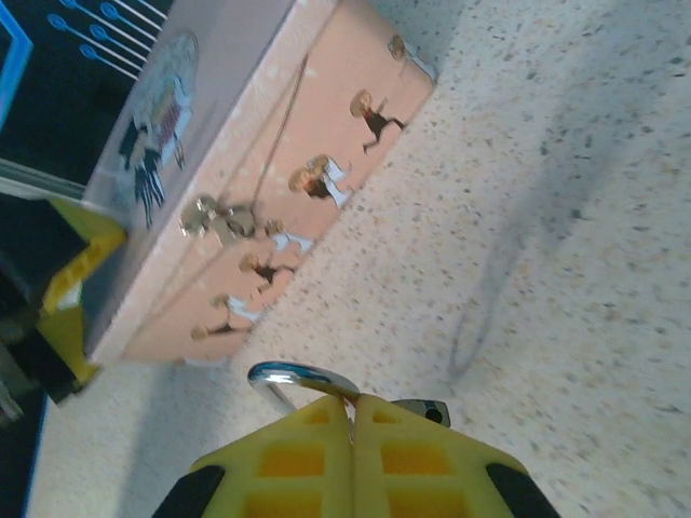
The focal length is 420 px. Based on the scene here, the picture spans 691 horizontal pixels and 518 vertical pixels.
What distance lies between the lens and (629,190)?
0.142 m

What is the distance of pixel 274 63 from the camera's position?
0.170 m

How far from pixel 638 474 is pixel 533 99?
0.461ft

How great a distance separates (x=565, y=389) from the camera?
142 millimetres

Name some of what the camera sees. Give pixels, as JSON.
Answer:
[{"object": "key", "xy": [430, 411]}]

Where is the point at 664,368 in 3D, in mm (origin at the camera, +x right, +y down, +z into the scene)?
(94, 31, 124)

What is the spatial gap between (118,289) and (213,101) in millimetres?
114

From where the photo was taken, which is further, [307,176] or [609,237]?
[307,176]

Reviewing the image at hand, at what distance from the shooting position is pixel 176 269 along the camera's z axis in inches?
8.51

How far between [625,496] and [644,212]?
0.088m

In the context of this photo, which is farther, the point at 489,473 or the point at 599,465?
the point at 599,465

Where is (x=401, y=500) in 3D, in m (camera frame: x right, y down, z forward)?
(0.008, 0.033, 0.059)

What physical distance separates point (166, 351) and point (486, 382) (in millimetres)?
189

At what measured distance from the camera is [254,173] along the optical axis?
0.652ft

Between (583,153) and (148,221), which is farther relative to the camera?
(148,221)

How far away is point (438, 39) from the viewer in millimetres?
223

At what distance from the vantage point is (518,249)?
0.165 m

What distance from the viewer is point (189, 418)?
31.0 centimetres
